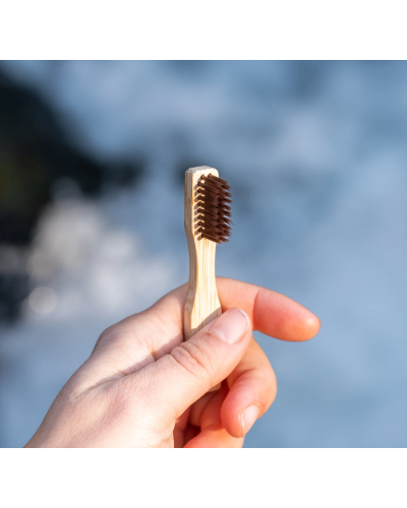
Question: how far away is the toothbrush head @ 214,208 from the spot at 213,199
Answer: 0.4 cm

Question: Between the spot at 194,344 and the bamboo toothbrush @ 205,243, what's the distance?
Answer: 4.5 cm

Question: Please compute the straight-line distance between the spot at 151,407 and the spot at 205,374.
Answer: 2.7 cm

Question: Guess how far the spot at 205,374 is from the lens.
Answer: 24.2 cm

